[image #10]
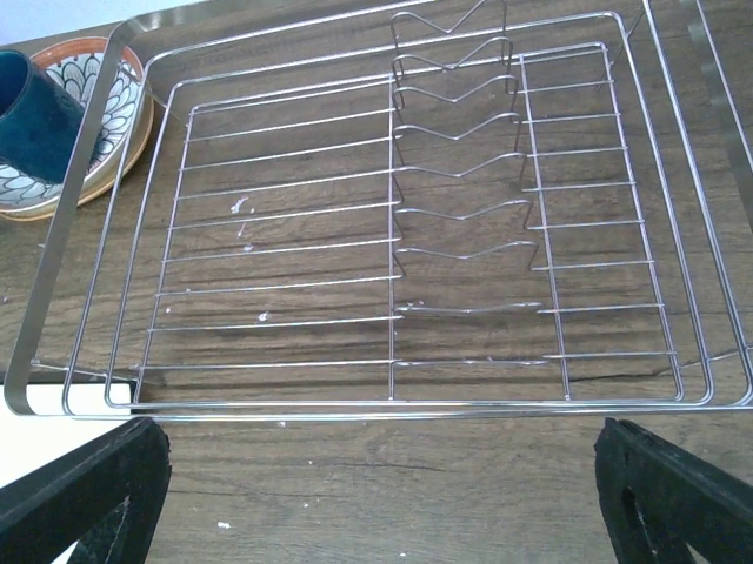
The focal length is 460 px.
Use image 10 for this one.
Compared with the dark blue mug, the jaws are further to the right in the image.
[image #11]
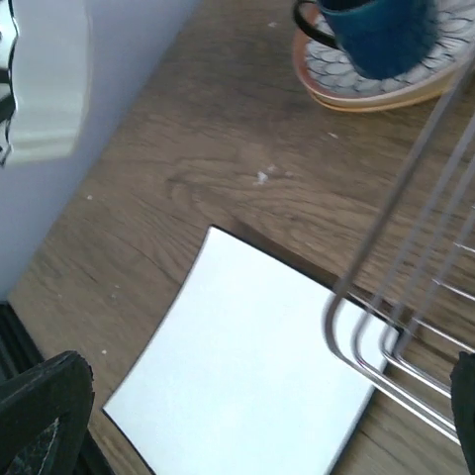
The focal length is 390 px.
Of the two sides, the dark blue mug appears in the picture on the right.
